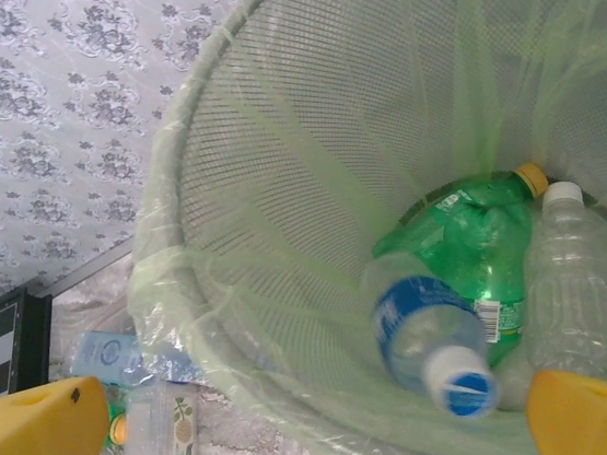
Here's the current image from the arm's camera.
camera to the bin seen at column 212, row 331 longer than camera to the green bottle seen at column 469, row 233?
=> no
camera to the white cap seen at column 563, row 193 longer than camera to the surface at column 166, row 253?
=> yes
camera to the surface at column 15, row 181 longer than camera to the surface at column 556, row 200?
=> yes
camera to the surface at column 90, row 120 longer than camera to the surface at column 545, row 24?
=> yes
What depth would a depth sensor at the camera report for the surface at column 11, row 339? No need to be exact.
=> The camera sees the surface at column 11, row 339 at a depth of 571mm.
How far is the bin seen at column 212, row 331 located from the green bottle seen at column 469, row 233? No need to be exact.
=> A straight line from the bin seen at column 212, row 331 to the green bottle seen at column 469, row 233 would be 275mm long.
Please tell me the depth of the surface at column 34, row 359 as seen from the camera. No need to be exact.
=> Measured from the camera, the surface at column 34, row 359 is 567mm away.
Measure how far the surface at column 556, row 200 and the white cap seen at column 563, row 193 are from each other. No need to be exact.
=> distance from the surface at column 556, row 200 to the white cap seen at column 563, row 193 is roughly 9mm
